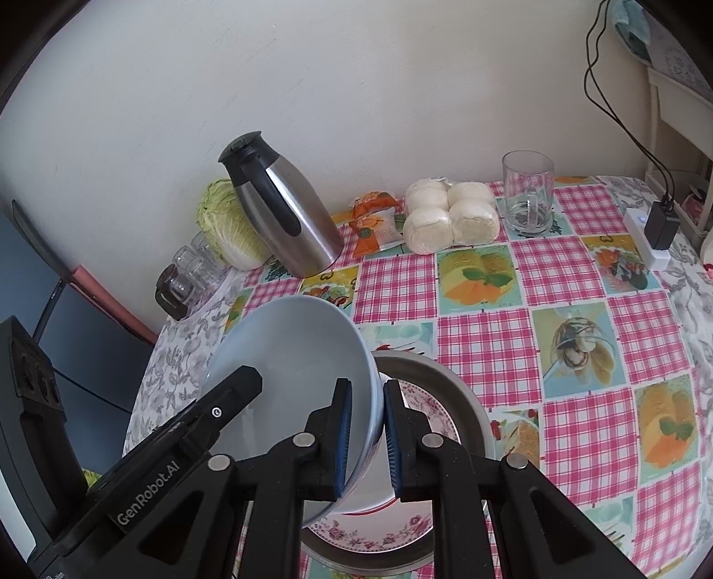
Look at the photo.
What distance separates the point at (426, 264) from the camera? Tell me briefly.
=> It's roughly 40.7cm from the lens.
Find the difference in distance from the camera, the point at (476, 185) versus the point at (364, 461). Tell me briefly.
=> Roughly 28.8cm.
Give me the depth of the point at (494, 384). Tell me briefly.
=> It's 26.6cm away.
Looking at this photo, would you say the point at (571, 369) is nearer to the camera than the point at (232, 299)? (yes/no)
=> yes
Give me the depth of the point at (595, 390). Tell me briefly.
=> The point at (595, 390) sits about 20.4cm away.
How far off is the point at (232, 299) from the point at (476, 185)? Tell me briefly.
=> 53.4cm or so.
